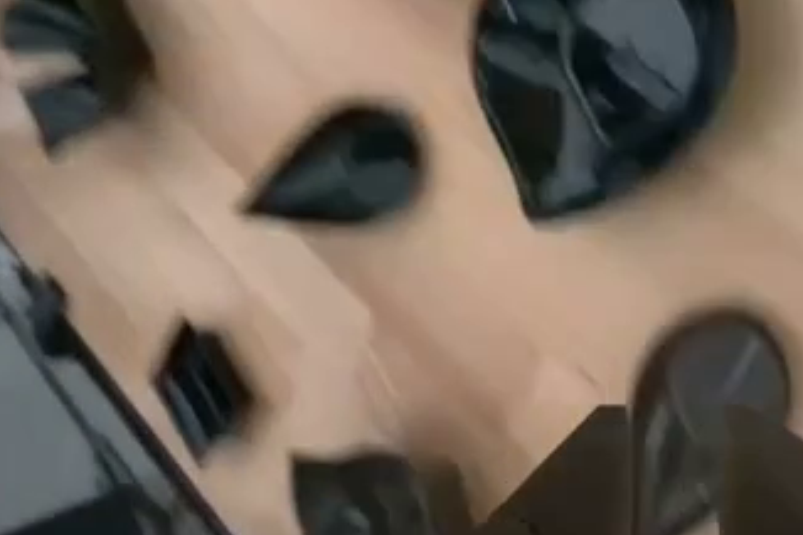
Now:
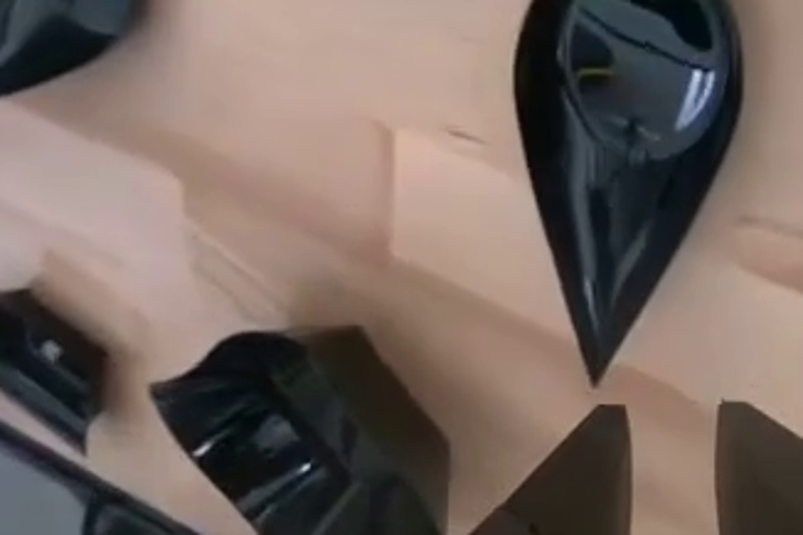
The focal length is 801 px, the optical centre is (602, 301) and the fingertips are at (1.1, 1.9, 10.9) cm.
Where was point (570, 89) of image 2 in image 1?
[669, 393]
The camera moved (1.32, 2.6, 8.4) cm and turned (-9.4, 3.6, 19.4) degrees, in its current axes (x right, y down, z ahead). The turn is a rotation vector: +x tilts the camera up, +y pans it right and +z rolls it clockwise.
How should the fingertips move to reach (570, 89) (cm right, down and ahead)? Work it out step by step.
Match in image 1: (669, 393)
Lens distortion: small
Corrected for the turn = (669, 393) rotated by (9.4, -3.6, -19.4) degrees = (624, 245)
Shift in y = 245 − 89 = 156 px
Pixels from centre = 245 − 301 = -56 px
Depth = (focal length × move down − pixels from centre × move ahead) / shift = (801 × 2.6 − (-56) × 8.4) / 156 = (2082.6 − (-470.4)) / 156 = 2553 / 156 = 16.4 cm
Right of the camera = (x − centre x) × depth / focal length = (570 − 602) × 16.4 / 801 = -0.7 cm
Down from the camera = (y − centre y) × depth / focal length = (89 − 301) × 16.4 / 801 = -4.3 cm
Offset = (right, down, depth) − fingertips = (-0.7, -4.3, 16.4) − (1.1, 1.9, 10.9) = (-1.8, -6.2, 5.5) cm
Between the fingers? no
